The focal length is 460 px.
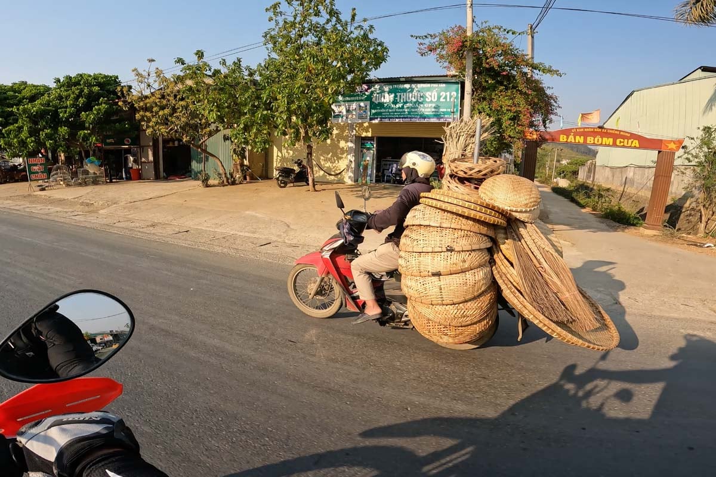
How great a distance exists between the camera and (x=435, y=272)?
359 centimetres

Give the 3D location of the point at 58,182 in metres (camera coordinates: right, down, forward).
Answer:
(-14.50, -2.70, 22.14)

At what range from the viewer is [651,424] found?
10.0ft

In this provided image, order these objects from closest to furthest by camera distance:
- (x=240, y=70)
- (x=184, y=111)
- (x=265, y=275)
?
(x=265, y=275) → (x=240, y=70) → (x=184, y=111)

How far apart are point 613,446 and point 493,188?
195 cm

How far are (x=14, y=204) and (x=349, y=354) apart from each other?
17862 mm

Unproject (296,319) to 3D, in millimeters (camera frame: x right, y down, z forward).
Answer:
(-671, 878, 4961)

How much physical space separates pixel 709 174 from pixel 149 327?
1180cm

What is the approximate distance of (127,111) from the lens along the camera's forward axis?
25.1 metres

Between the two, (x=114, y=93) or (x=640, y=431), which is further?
(x=114, y=93)

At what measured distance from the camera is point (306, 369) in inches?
150

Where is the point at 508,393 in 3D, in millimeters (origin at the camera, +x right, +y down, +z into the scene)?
(1137, 1168, 3447)

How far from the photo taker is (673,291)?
20.9 feet

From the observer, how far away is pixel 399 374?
3.73 meters

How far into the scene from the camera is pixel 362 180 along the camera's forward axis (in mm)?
18578

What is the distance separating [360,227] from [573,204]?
17.1m

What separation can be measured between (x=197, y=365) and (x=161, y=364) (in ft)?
1.00

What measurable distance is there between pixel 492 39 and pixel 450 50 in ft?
2.99

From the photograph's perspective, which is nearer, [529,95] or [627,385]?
[627,385]

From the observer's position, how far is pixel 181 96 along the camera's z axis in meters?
18.7

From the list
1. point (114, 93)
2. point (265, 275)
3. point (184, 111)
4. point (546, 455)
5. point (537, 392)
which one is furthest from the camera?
point (114, 93)

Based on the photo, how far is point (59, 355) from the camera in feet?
4.54
